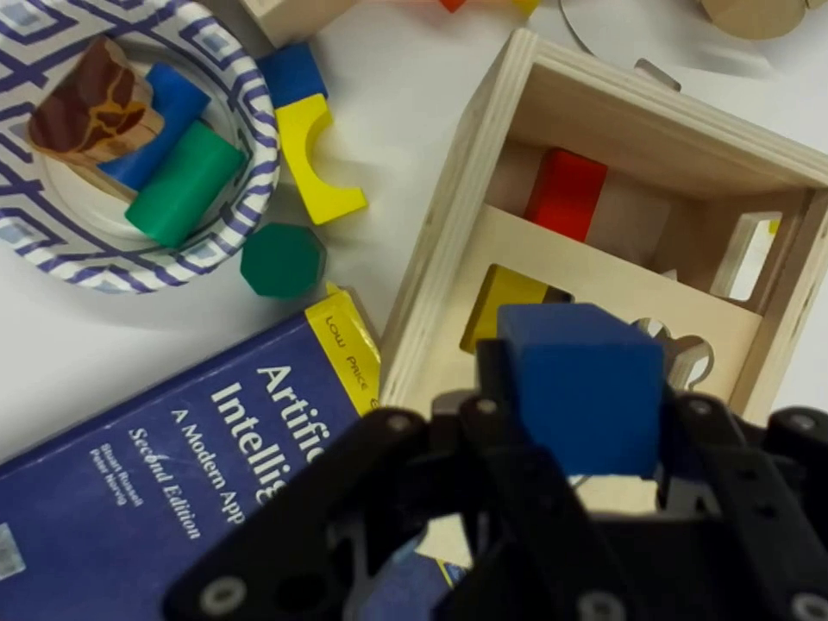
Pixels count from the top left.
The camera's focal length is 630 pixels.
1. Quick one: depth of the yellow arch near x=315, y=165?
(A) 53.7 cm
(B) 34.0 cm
(B) 34.0 cm
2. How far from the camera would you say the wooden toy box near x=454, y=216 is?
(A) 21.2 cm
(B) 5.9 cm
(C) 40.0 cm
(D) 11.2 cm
(A) 21.2 cm
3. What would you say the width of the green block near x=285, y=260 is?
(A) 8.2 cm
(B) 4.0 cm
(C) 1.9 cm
(B) 4.0 cm
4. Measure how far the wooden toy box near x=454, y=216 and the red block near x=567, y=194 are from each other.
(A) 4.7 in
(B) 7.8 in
(A) 4.7 in
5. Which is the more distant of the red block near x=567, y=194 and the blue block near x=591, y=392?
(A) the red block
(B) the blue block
(A) the red block
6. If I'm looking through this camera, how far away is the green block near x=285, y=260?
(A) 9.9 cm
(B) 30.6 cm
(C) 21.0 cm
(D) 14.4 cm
(B) 30.6 cm
